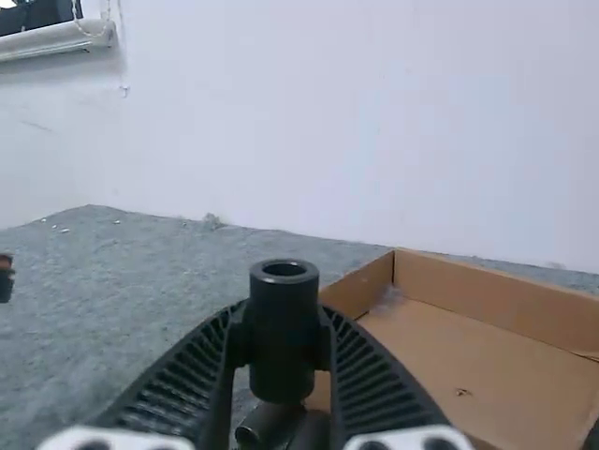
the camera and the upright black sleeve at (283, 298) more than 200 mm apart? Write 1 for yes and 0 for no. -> 0
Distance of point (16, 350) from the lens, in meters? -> 0.309 m
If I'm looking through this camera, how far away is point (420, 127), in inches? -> 17.3 in
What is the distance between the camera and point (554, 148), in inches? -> 15.3 in
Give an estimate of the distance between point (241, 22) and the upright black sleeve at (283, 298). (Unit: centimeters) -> 46.9 cm
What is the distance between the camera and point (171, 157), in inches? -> 24.2 in
